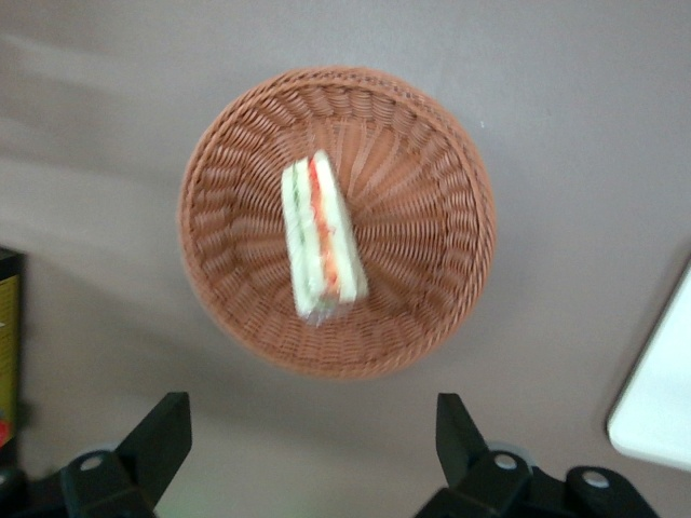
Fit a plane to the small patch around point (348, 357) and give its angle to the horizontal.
55°
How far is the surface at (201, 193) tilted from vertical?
27°
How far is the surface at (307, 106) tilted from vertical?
42°
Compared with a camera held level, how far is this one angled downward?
73°
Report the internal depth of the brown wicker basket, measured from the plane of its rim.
4.6 cm
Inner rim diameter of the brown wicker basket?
27.5 cm
